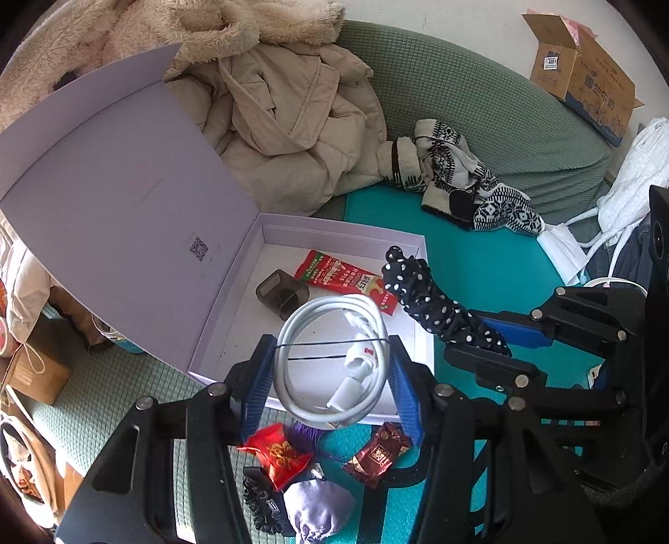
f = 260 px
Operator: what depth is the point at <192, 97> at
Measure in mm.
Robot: ~268 mm
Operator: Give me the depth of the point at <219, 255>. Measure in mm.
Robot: ~297 mm
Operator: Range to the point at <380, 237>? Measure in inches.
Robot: ~15.1 in
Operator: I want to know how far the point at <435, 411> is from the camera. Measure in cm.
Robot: ~6.8 cm
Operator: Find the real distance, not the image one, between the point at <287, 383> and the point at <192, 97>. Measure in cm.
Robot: ~38.6 cm
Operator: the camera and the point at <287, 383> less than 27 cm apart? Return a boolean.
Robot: true
